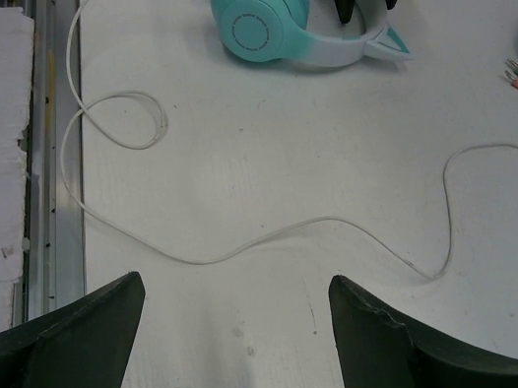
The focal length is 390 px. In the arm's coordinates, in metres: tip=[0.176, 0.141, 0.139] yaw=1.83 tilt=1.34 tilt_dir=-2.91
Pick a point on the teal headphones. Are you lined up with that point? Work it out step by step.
Teal headphones: at (261, 30)
Spot straight below the gripper: (217, 346)
Error right in the image ≈ 0.023 m
Error up in the image ≈ 0.262 m
Image right, in the arm's axes = (cos(yaw), sin(yaw)) = (cos(1.83), sin(1.83)) = (-0.256, 0.967)
Image up, in the arm's axes = (-sin(yaw), cos(yaw)) = (-0.967, -0.256)
Move = error right * image right + error up * image up = 0.023 * (-0.256, 0.967) + 0.262 * (-0.967, -0.256) = (-0.259, -0.045) m
New position = tip + move = (0.176, 0.141) + (-0.259, -0.045) = (-0.083, 0.096) m
Length of the move = sqrt((-0.259)^2 + (-0.045)^2) = 0.263 m
Lined up (within 0.02 m)? 0.263 >= 0.02, so no
